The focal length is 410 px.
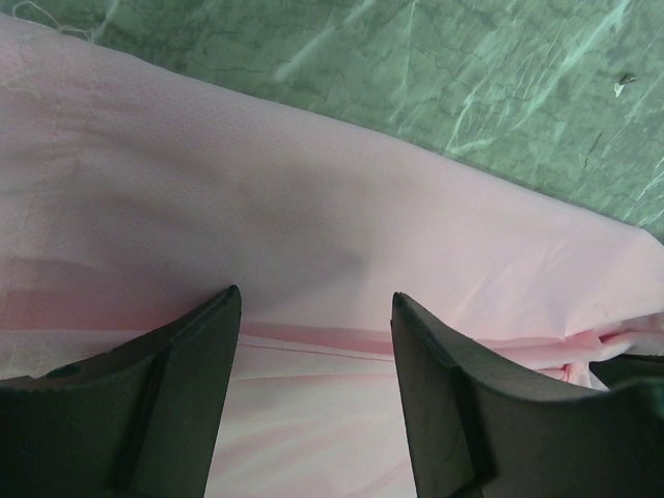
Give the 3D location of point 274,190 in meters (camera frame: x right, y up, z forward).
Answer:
(-0.020, 0.021, 0.142)

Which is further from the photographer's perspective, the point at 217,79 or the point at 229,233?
the point at 229,233

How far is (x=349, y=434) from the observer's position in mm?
232

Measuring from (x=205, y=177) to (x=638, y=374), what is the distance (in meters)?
0.354

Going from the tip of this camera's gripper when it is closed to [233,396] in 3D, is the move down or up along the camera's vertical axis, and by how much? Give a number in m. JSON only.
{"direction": "down", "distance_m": 0.045}

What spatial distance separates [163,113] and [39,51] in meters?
0.030

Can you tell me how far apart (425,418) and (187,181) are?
0.096 metres

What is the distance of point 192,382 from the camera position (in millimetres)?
101

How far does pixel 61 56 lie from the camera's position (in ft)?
0.322

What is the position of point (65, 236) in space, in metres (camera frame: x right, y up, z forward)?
(-0.076, 0.004, 0.115)

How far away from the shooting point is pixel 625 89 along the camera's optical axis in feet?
0.718

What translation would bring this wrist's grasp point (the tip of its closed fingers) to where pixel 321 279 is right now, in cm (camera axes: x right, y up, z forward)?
(0.2, 0.6, 2.1)

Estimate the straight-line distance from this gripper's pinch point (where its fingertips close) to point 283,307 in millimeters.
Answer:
23

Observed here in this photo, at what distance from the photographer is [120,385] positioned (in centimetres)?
6.8

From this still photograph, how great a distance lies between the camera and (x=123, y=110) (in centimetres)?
10.9

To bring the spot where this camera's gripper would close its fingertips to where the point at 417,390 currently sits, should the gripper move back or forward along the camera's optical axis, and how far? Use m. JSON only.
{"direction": "back", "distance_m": 0.043}

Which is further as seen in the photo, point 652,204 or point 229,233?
point 652,204

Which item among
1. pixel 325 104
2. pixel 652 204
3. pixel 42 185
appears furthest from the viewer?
pixel 652 204

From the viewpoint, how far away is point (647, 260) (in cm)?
31.1

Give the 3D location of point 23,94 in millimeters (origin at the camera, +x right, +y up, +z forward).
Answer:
(-75, 38, 98)

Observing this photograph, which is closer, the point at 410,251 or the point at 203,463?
the point at 203,463

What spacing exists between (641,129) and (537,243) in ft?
0.324

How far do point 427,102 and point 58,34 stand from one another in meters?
0.121

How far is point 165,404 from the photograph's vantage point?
0.279ft

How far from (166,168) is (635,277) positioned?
0.347 meters

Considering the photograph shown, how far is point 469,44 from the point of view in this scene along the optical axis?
0.156 meters

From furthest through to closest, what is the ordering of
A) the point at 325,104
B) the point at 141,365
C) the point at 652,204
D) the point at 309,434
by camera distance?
the point at 652,204
the point at 309,434
the point at 325,104
the point at 141,365
